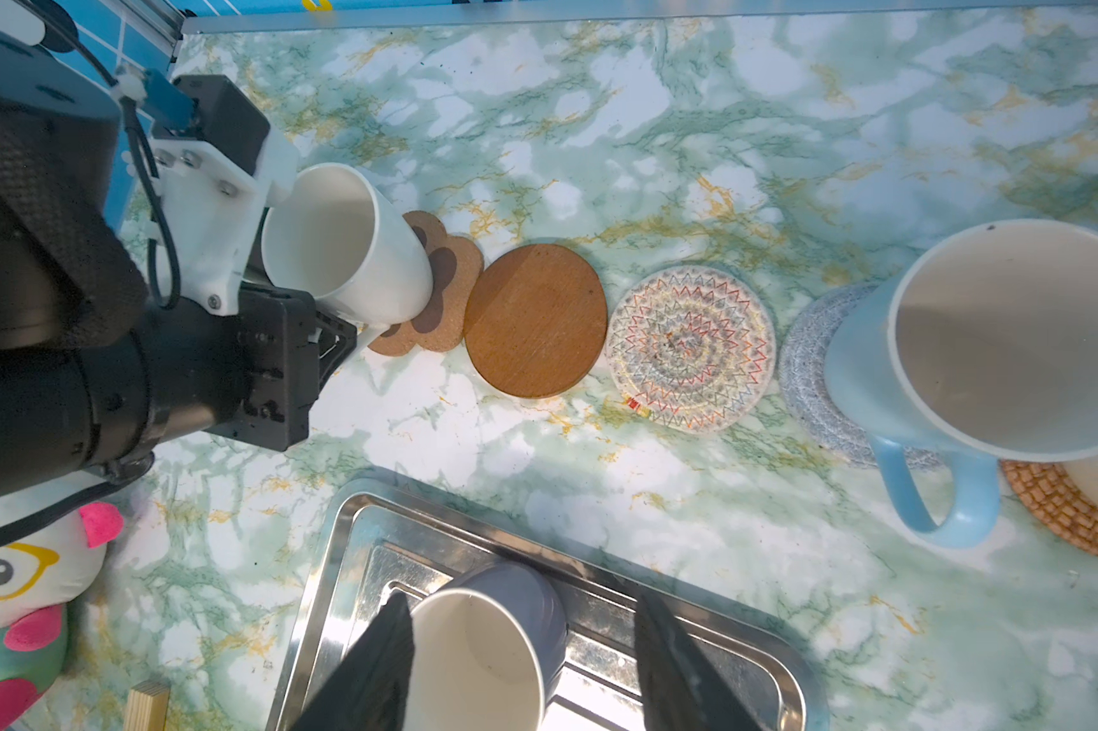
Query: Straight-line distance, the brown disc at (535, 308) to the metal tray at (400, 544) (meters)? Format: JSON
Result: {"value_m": 0.197}
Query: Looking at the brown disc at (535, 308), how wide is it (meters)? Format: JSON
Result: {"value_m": 0.107}
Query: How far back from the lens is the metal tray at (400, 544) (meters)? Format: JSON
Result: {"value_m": 0.327}
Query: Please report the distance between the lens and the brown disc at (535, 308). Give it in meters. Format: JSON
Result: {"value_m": 0.318}
